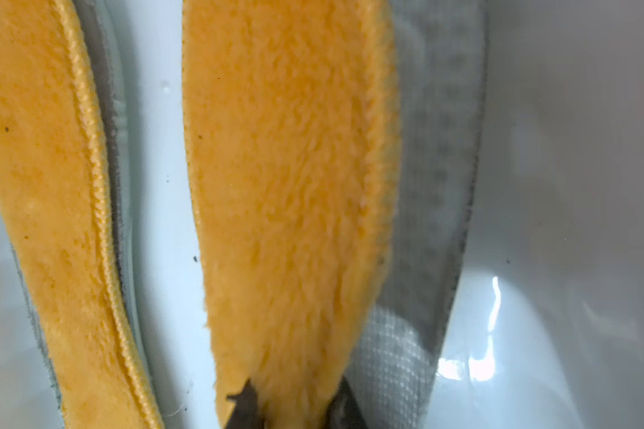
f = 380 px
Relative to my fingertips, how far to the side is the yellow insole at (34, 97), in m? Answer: Left: 0.095 meters
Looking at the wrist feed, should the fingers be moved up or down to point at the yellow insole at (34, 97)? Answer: Up
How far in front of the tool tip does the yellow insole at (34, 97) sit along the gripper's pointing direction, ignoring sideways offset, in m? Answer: About 0.071 meters
